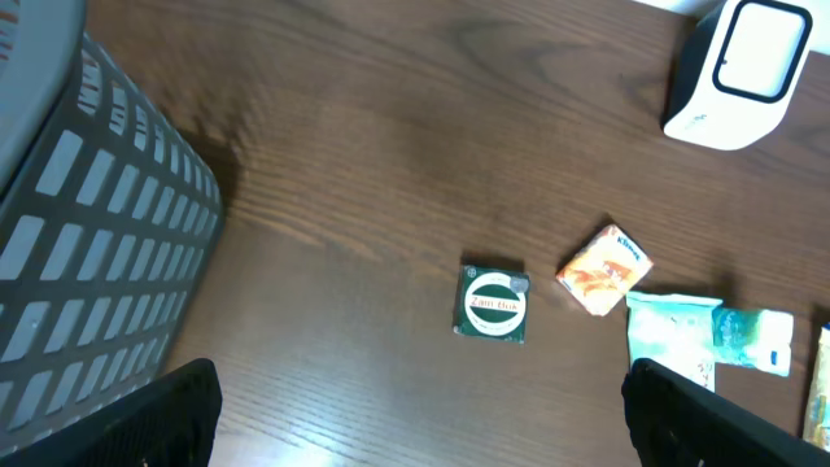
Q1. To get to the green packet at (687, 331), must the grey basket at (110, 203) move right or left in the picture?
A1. right

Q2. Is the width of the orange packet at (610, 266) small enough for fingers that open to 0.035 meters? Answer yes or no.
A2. no

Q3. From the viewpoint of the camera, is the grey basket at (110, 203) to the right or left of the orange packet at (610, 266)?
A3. left

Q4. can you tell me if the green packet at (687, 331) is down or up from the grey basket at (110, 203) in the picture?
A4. down

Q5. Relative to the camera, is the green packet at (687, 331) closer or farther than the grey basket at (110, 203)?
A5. farther

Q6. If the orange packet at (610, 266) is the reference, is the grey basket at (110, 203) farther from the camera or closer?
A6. closer

